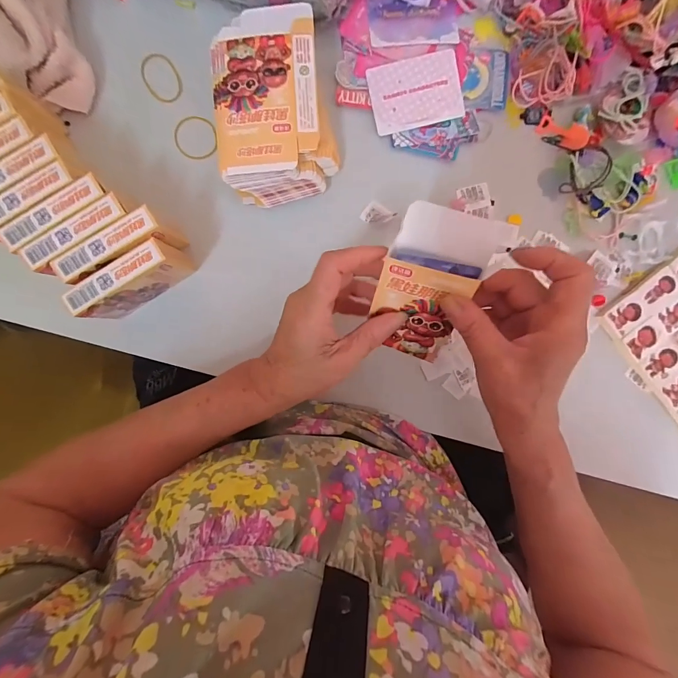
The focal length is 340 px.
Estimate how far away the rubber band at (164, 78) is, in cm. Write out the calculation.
Edges: (147, 54), (175, 102)
True size ≈ 5.4 cm
Size in the image = √((175 - 147)² + (102 - 54)²) = 56 px
Distance from the camera = focal length × true size / size in the image = 340 × 5.4 / 56 = 32.8 cm
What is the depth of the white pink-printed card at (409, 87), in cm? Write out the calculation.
Edges: (370, 102), (459, 80)
True size ≈ 9.0 cm
Size in the image = √((459 - 370)² + (102 - 80)²) = 92 px
Distance from the camera = focal length × true size / size in the image = 340 × 9.0 / 92 = 33.3 cm
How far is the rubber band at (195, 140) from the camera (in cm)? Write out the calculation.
Edges: (195, 115), (195, 160)
True size ≈ 4.5 cm
Size in the image = 160 - 115 = 45 px
Distance from the camera = focal length × true size / size in the image = 340 × 4.5 / 45 = 34.0 cm
